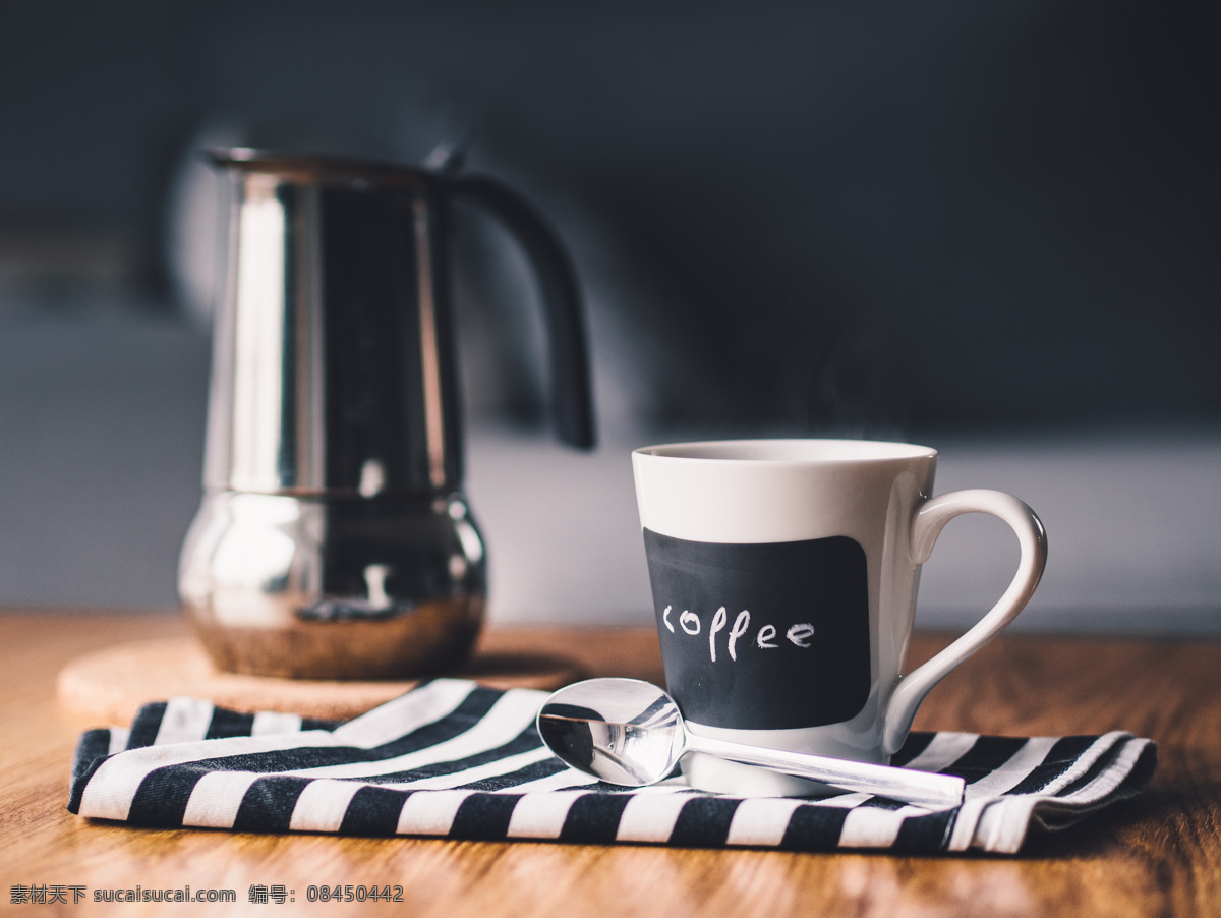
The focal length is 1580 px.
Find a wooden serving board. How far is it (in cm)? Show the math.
Pixel: (196, 678)
Opposite edges: (57, 685), (581, 678)
Apparent size = √((581 − 57)² + (685 − 678)²) = 524 px
Real size ≈ 18.9 cm
Depth = focal length × real size / apparent size = 1580 × 18.9 / 524 = 57.0 cm
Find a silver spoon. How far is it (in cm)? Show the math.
Pixel: (661, 738)
Opposite edges: (541, 715), (958, 796)
Apparent size = √((958 − 541)² + (796 − 715)²) = 425 px
Real size ≈ 12.1 cm
Depth = focal length × real size / apparent size = 1580 × 12.1 / 425 = 45.0 cm
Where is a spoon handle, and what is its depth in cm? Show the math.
Pixel: (842, 771)
Opposite edges: (686, 742), (960, 794)
Apparent size = √((960 − 686)² + (794 − 742)²) = 279 px
Real size ≈ 7.5 cm
Depth = focal length × real size / apparent size = 1580 × 7.5 / 279 = 42.5 cm
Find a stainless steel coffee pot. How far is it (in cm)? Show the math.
Pixel: (350, 420)
Opposite edges: (322, 677), (380, 167)
Apparent size = √((380 − 322)² + (677 − 167)²) = 513 px
Real size ≈ 18.8 cm
Depth = focal length × real size / apparent size = 1580 × 18.8 / 513 = 57.9 cm
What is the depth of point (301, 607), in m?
0.563
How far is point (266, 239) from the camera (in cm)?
58.0
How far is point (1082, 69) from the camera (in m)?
0.788
